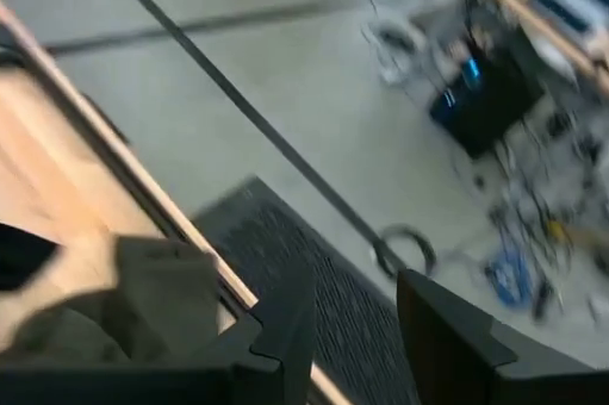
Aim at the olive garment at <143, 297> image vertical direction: down
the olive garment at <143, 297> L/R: left
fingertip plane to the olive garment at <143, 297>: 289 millimetres
